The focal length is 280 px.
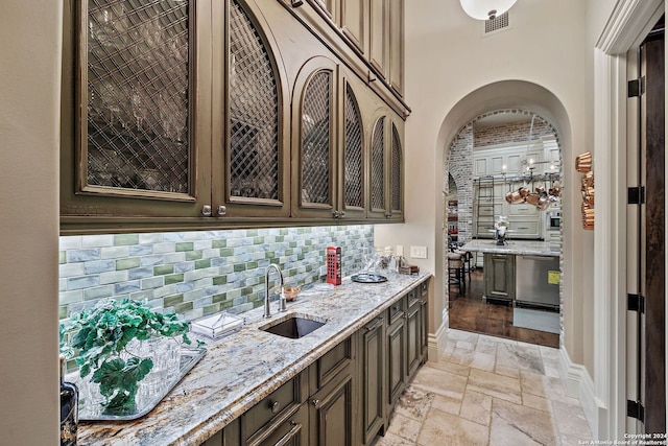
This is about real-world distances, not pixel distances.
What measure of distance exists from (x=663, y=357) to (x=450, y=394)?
1.44 m

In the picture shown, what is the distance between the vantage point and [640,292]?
1720 mm

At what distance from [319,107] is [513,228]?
28.0 ft

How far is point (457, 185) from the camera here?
8.76m

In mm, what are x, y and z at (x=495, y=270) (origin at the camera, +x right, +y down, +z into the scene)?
(3056, 890, 5309)

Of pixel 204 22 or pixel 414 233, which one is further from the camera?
pixel 414 233

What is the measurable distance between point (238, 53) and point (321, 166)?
0.75 meters

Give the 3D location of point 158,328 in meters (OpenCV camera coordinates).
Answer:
(-0.55, 0.33, 0.87)

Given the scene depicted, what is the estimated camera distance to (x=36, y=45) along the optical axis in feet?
1.53

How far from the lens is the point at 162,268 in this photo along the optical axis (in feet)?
4.21

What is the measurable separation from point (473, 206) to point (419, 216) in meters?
6.72

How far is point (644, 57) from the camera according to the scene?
1.75 metres

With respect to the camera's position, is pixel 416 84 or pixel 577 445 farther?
pixel 416 84

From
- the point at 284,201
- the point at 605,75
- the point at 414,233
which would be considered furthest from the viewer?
the point at 414,233

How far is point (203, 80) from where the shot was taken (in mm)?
1034

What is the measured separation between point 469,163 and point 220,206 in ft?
28.8

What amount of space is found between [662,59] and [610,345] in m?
1.79

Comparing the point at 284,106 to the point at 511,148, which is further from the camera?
the point at 511,148

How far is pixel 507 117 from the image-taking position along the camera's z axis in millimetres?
7508

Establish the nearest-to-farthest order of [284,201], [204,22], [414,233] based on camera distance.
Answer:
[204,22] → [284,201] → [414,233]

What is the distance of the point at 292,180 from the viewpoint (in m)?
1.46

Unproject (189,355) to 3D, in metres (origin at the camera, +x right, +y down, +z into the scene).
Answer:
(-0.57, 0.52, 1.11)

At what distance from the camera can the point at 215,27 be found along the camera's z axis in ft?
3.53
